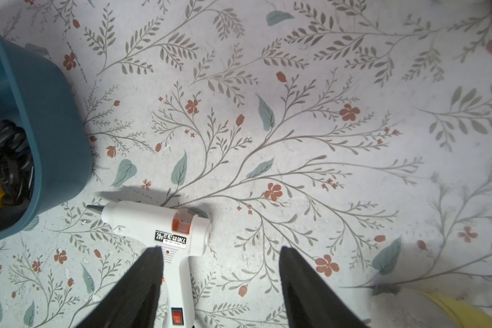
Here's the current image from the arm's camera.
How far does the hand need to go straight ahead to be even with the white glue gun seen at (169,228), in meters?
0.067 m in the pointing direction.
In the left-right direction, how far is the white glue gun seen at (169,228) from the fingers, in meters?
About 0.046 m left, I think.
